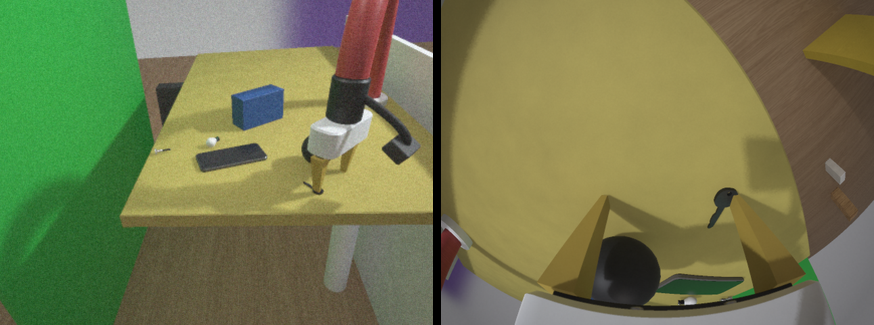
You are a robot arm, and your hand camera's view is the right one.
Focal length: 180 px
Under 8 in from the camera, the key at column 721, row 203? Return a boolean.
true
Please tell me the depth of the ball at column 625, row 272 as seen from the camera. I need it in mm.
104 mm
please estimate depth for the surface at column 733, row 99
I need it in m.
0.090 m
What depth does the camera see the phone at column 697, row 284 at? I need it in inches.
8.6 in
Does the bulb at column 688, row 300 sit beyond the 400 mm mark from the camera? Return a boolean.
false
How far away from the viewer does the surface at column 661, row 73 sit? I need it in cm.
8.2 cm
